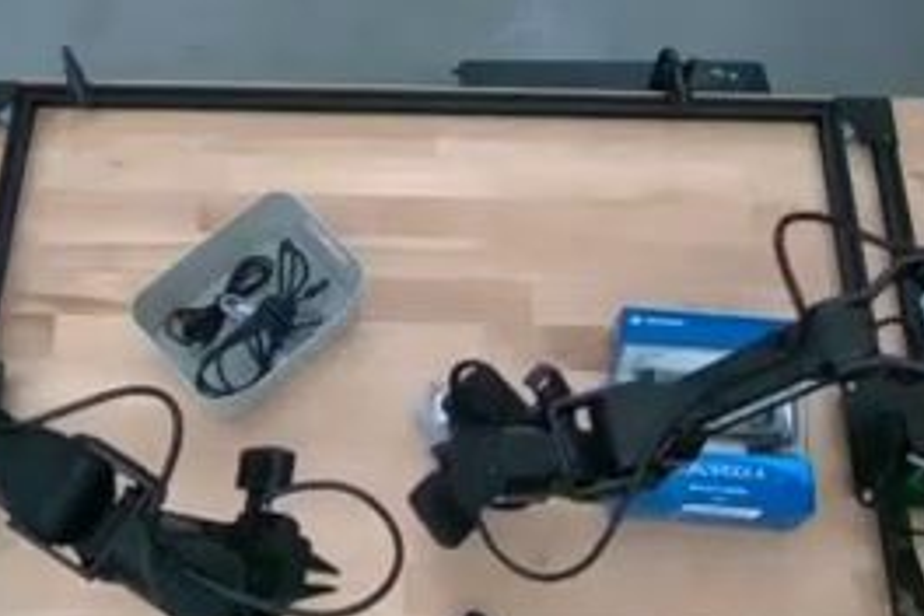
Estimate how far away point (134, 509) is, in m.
0.76
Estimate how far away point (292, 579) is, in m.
0.79
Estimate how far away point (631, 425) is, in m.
0.82
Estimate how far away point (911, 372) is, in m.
0.69
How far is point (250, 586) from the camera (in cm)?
78.9
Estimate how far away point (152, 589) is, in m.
0.71
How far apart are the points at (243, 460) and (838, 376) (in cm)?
44.9
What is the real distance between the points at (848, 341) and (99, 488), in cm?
49.8
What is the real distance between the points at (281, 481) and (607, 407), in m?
0.25
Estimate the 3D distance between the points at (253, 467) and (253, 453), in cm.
1.2
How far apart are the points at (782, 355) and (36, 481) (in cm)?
49.6
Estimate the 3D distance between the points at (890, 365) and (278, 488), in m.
0.44
